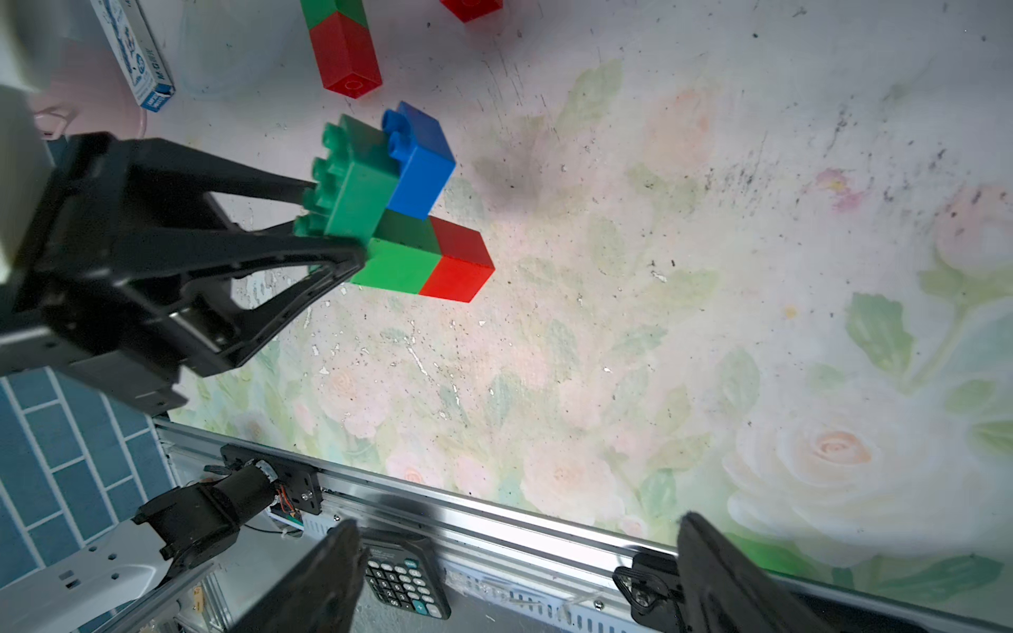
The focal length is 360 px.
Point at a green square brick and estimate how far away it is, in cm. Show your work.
Position in the image: (402, 249)
Endpoints: (370, 240), (432, 271)
Apparent size = √((432 - 370)² + (271 - 240)²) = 69 px
Actual size ≈ 3.4 cm
Depth = focal length × actual size / apparent size = 360 × 3.4 / 69 = 17.7 cm
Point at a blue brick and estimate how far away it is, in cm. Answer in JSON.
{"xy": [417, 146], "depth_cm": 13.9}
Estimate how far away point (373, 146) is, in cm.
14.5
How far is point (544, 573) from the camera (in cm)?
37.2
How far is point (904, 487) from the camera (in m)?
0.232
